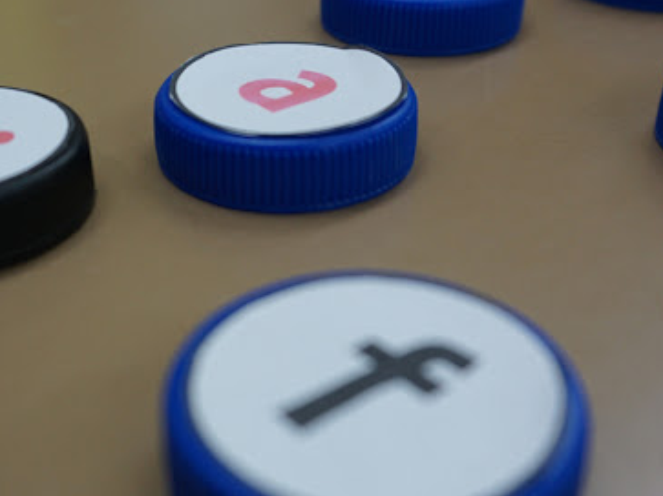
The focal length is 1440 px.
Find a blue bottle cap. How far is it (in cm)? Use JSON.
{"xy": [375, 447], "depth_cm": 16.7}
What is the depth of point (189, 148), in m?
0.216
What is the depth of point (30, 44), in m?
0.268
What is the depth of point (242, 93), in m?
0.226
